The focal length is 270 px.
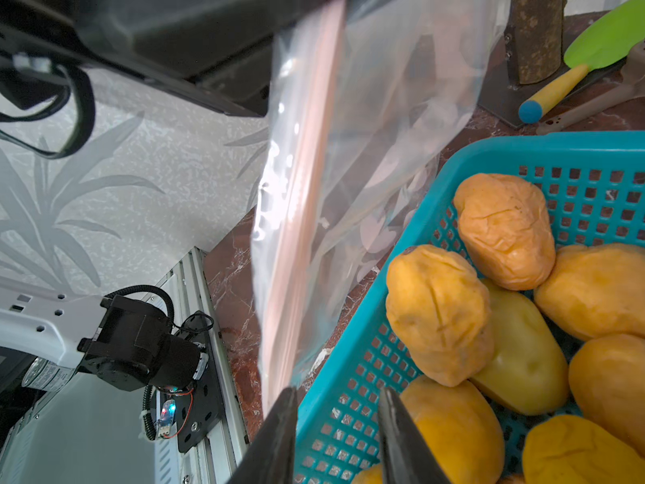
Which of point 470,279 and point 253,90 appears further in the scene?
point 470,279

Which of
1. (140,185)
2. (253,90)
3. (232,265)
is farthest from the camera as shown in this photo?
(140,185)

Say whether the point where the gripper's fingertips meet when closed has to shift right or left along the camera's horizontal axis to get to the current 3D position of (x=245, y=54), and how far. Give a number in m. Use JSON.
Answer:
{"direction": "left", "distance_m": 0.027}

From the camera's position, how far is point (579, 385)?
0.15m

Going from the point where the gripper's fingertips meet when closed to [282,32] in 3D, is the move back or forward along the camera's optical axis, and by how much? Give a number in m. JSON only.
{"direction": "back", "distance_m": 0.025}

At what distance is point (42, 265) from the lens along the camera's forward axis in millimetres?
559

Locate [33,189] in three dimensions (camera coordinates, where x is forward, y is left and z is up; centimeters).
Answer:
(50.5, 51.0, 8.6)

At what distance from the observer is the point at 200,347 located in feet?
1.38

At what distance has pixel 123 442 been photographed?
427mm

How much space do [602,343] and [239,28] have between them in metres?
0.23

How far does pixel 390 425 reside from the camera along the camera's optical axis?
0.07 m

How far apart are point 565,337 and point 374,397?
0.510 ft

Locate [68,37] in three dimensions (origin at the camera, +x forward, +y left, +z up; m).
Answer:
(0.074, 0.065, 0.049)

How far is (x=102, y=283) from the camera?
24.47 inches

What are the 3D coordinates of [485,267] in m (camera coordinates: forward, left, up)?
(0.200, -0.124, -0.018)

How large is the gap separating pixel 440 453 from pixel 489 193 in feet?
0.52

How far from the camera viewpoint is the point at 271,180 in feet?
0.23

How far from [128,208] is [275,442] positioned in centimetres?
65.3

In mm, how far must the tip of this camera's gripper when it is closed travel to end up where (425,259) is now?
100

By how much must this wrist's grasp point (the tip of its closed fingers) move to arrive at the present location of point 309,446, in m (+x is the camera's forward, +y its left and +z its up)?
(0.082, 0.013, -0.073)

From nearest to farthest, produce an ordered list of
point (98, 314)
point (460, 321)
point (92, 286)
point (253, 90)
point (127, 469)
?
point (253, 90) → point (460, 321) → point (98, 314) → point (127, 469) → point (92, 286)

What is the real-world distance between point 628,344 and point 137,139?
69.9 centimetres

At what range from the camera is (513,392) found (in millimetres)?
172

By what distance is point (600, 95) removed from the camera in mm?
299

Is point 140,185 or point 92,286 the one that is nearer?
point 140,185

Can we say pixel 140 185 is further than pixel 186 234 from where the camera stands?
No

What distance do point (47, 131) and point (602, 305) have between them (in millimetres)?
746
